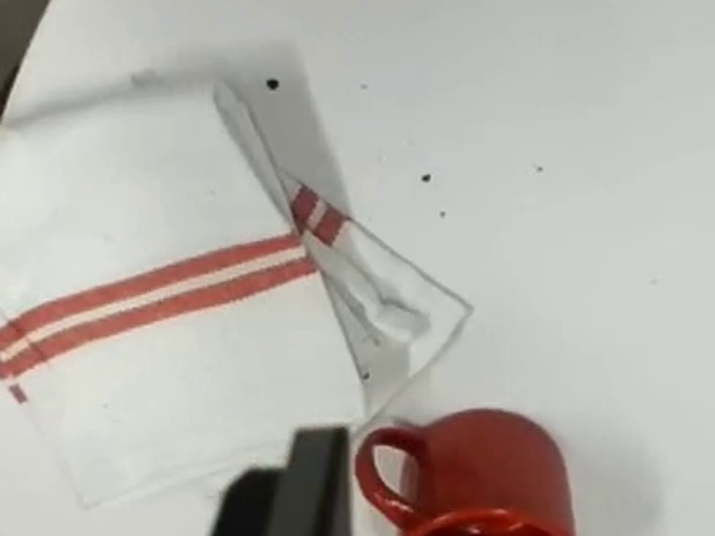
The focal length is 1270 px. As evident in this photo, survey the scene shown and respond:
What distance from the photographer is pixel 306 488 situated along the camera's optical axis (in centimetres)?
14.1

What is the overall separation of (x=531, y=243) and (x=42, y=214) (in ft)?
0.665

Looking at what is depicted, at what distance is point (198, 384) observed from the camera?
55.1 centimetres

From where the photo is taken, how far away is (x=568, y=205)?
538 millimetres

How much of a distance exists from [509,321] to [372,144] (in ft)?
0.343

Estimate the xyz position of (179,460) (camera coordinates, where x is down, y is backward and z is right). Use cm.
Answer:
(8.5, -56.5, -7.8)

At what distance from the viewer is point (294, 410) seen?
0.555 metres

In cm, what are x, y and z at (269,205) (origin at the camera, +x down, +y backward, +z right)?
(-2.4, -50.4, -3.4)

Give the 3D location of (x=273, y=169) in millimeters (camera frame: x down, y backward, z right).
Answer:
(-40, -522, -33)

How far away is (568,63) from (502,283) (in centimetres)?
10.6

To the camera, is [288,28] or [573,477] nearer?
[288,28]

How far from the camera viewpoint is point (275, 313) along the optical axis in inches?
20.76

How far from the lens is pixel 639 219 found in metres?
0.538

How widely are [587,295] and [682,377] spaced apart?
0.209ft

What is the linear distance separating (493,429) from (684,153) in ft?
0.515

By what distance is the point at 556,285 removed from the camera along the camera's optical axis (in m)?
0.559

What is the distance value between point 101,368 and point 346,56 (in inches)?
6.56

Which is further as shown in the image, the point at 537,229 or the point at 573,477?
the point at 573,477

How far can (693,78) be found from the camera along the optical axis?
1.656ft

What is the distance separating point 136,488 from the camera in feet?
1.873
